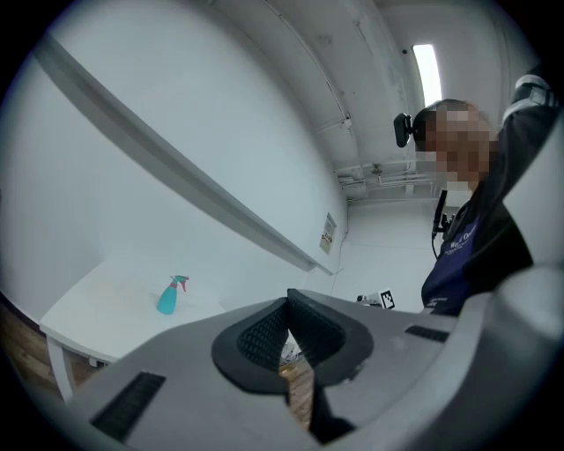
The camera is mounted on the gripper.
Estimate how far from the lens the bottle at [170, 296] is. In inches, please. Roughly is fine. Format: JSON
=> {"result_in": 17}
Estimate how far from the lens the point at [304, 140] is. In inches, please. Roughly is fine. Format: JSON
=> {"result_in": 56}
Estimate how far from the lens the point at [299, 211] is. In inches, please. Roughly is fine. Format: JSON
=> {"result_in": 53}
